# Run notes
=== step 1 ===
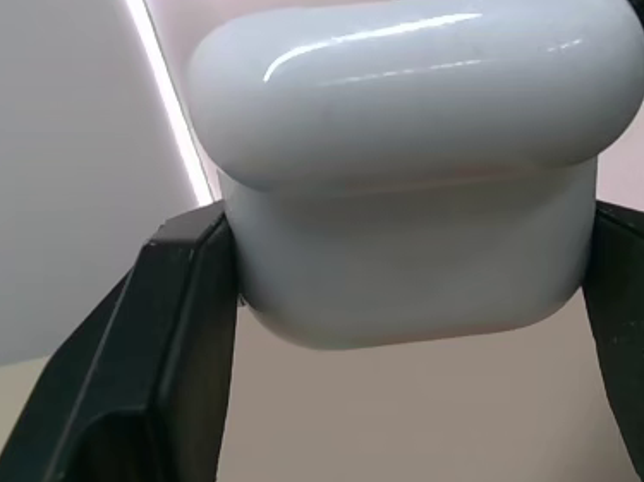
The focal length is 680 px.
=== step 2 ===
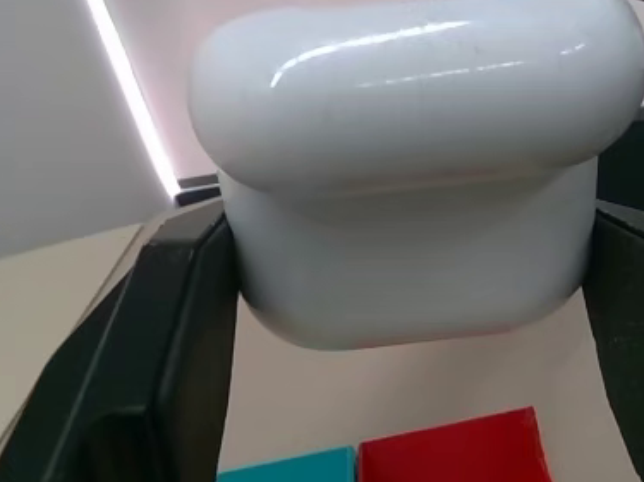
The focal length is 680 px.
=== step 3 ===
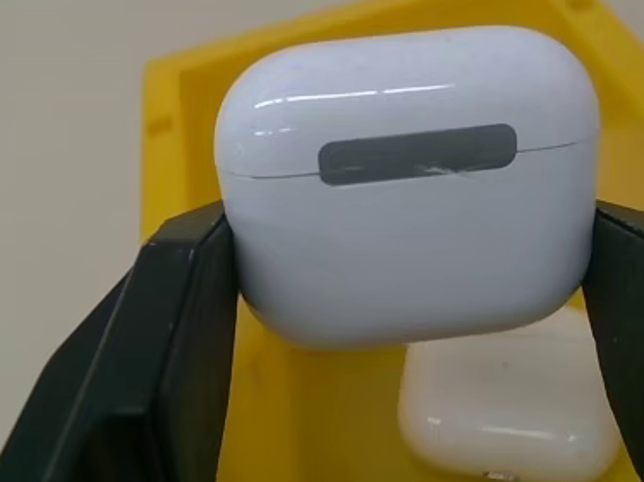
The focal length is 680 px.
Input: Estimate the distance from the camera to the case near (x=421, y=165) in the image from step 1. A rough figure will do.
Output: 74 mm.
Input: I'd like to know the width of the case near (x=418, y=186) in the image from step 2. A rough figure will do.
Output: 44 mm.
